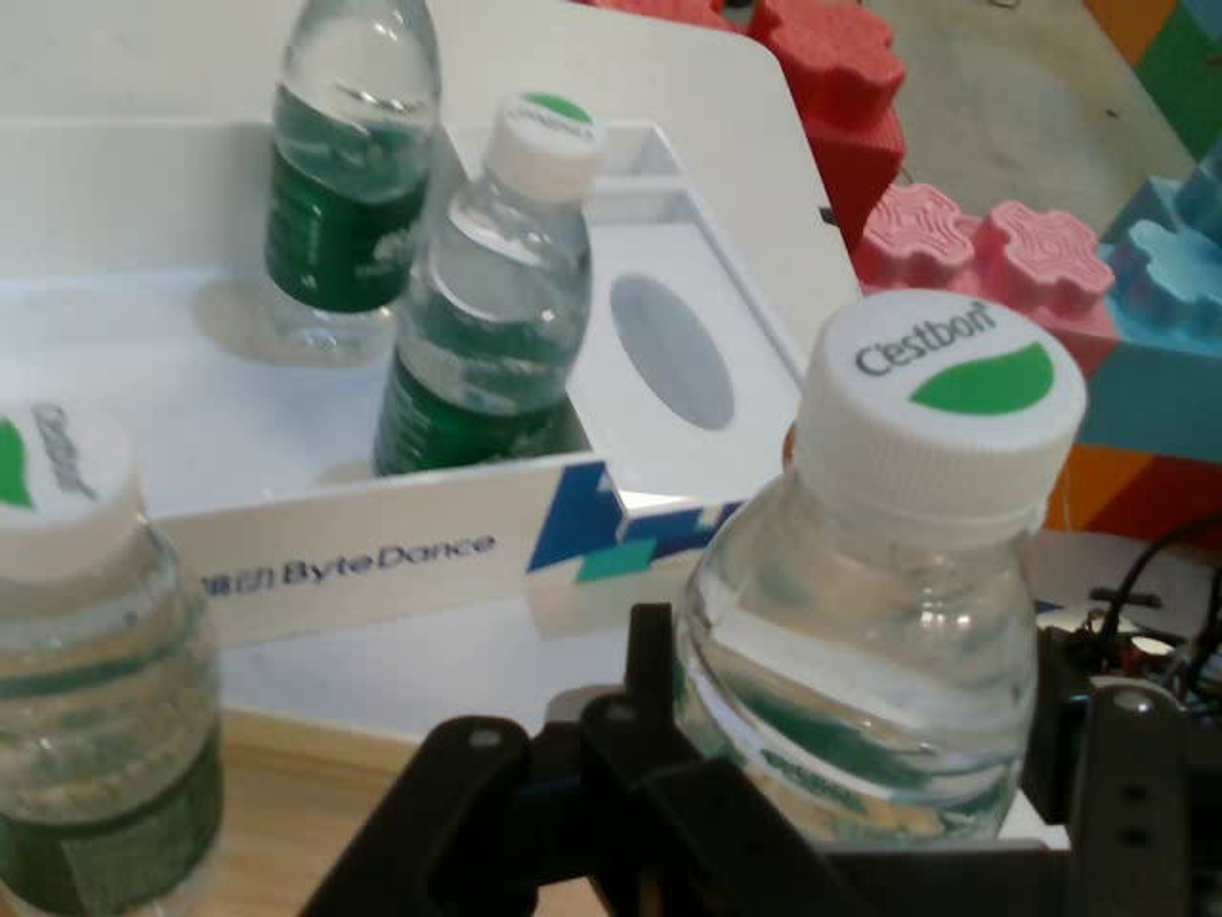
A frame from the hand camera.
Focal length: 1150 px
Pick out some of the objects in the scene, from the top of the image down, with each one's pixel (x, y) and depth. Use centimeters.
- red building block: [839, 67], 89.9 cm
- red building block: [858, 167], 93.3 cm
- blue building block: [1154, 201], 129.9 cm
- pink building block: [1047, 268], 108.7 cm
- white tray: [132, 281], 49.8 cm
- blue building block: [1167, 293], 110.3 cm

